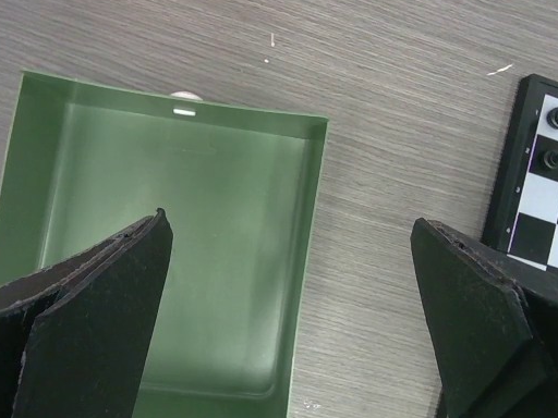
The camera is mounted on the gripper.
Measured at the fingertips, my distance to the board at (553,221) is 26 cm.
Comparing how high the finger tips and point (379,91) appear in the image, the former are lower.
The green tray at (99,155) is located 21 cm from the end effector's fingertips.
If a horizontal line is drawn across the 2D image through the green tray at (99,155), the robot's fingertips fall below it.
